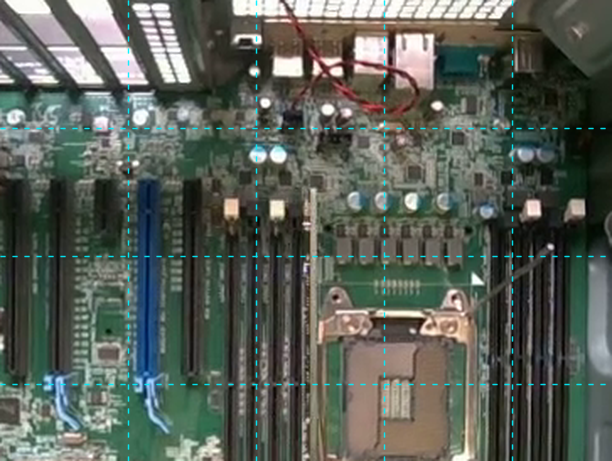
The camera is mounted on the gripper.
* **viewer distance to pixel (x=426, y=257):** 12.3 in
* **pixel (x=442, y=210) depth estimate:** 12.4 in
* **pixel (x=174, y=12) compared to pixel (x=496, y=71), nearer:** pixel (x=174, y=12)
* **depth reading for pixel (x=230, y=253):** 12.2 in
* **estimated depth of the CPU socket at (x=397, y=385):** 12.2 in
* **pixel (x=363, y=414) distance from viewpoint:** 12.1 in
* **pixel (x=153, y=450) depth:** 11.8 in
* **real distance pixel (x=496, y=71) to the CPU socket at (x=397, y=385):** 6.1 in
